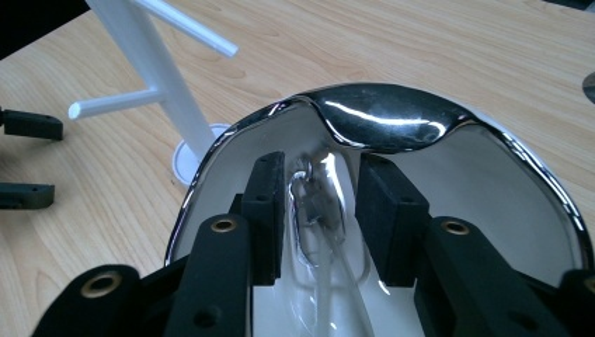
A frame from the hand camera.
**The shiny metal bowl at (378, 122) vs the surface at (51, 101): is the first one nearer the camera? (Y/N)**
Y

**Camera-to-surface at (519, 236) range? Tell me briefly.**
8.9 centimeters.

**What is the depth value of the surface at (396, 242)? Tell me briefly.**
Roughly 7.5 centimeters from the viewpoint.

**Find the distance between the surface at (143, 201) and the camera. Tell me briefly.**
Somewhere near 23.1 centimeters.

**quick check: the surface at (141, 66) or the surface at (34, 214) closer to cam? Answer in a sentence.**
The surface at (141, 66) is the nearer one.

